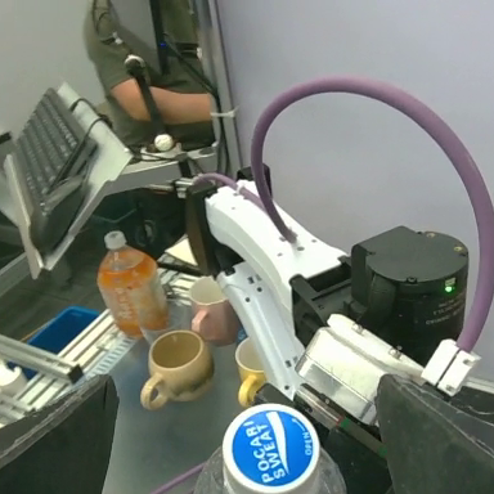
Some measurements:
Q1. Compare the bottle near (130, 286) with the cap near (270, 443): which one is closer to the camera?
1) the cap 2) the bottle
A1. 1

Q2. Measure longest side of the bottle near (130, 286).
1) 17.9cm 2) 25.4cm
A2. 1

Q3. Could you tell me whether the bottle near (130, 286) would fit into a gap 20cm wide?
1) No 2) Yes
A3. 2

